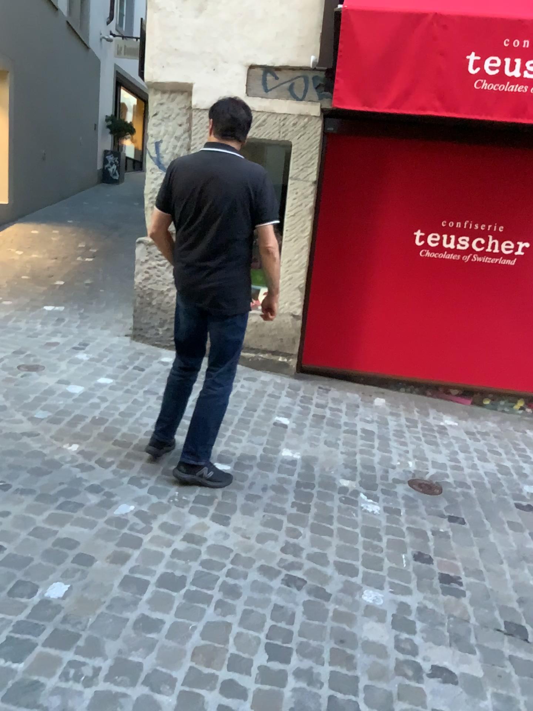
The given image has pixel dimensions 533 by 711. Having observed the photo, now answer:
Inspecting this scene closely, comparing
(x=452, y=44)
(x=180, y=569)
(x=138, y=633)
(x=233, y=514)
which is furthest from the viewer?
(x=452, y=44)

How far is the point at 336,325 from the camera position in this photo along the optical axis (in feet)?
15.6

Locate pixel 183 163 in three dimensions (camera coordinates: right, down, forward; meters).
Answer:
(-0.35, -0.78, 2.53)

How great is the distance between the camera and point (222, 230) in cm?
250

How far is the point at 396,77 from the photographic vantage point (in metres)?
3.46

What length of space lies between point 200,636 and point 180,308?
1440 millimetres

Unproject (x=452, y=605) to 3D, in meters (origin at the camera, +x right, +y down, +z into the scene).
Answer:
(0.70, 0.96, 2.22)

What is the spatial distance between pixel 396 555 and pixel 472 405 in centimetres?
244

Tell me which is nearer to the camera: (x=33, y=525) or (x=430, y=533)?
(x=33, y=525)

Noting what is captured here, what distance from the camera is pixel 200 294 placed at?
8.63ft

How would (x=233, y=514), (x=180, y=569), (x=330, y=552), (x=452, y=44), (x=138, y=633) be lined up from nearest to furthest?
(x=138, y=633) → (x=180, y=569) → (x=330, y=552) → (x=233, y=514) → (x=452, y=44)

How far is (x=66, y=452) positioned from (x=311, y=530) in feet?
4.08

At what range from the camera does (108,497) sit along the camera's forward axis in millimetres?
2557

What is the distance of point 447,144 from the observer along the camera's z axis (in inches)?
171

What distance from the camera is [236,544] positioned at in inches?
92.8

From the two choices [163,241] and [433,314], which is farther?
[433,314]

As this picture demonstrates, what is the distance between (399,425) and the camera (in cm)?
404

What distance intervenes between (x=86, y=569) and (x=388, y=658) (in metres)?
1.04

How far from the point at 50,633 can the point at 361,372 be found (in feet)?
11.3

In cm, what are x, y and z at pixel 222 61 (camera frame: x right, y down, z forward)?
(-31, -204, 425)

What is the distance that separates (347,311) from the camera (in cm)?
473

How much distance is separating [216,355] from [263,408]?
1.21 m

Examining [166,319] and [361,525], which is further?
[166,319]
